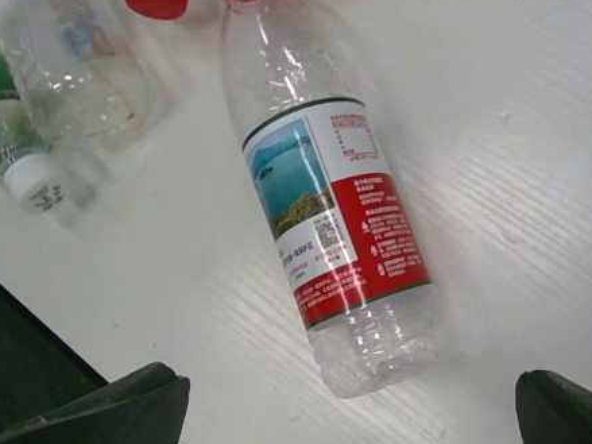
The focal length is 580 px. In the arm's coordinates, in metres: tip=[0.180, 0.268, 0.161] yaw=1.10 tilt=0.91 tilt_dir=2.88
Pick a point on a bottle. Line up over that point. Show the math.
Bottle: at (313, 153)
Spot straight below the gripper: (412, 350)
Gap right in the picture: about -0.042 m
Gap up in the picture: about 0.084 m
Picture right, in the arm's axes = (cos(yaw), sin(yaw)) = (cos(1.10), sin(1.10)) = (0.454, 0.891)
Picture up, in the arm's axes = (-sin(yaw), cos(yaw)) = (-0.891, 0.454)
Move = gap right * picture right + gap up * picture up = -0.042 * (0.454, 0.891) + 0.084 * (-0.891, 0.454) = (-0.094, 0.001) m
Target = tip + move = (0.180, 0.268) + (-0.094, 0.001) = (0.086, 0.269) m
Distance to move = sqrt((-0.094)^2 + 0.001^2) = 0.094 m
Lined up before the move (within 0.02 m)? 0.094 >= 0.02, so no
